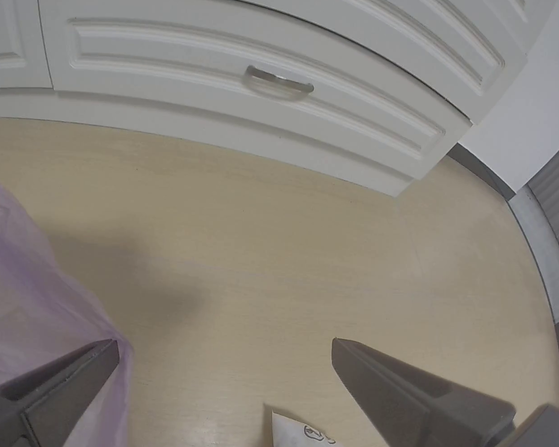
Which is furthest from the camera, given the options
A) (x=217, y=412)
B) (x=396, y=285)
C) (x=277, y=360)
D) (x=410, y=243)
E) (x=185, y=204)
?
(x=410, y=243)

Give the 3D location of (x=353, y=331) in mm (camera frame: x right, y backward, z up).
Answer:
(118, -337, -159)

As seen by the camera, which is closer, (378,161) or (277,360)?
(277,360)

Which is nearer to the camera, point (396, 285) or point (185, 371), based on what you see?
point (185, 371)

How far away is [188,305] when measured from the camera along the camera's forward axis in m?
0.260

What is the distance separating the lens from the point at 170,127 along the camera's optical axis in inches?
15.39

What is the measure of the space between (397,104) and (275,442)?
1.718ft

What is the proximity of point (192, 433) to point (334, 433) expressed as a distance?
0.594 ft

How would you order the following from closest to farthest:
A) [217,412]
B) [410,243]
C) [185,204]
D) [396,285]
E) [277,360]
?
[217,412]
[277,360]
[185,204]
[396,285]
[410,243]

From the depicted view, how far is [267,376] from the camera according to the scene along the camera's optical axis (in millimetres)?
252

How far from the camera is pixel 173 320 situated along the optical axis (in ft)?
0.792

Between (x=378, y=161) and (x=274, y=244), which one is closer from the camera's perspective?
(x=274, y=244)

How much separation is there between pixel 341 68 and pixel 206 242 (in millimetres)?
335

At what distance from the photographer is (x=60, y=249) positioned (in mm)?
217

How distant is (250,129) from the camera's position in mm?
418

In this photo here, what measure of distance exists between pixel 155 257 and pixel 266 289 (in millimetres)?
157

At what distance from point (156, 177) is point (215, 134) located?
14.5 cm

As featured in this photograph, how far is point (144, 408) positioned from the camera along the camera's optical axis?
175 millimetres

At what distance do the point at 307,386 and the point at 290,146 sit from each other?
405 mm

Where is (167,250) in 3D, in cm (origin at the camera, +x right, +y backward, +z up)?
(-14.8, -28.6, -3.7)

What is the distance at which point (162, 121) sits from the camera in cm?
37.5

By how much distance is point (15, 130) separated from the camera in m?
0.261

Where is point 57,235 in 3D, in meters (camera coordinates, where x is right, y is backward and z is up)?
(-0.295, -0.223, -0.015)
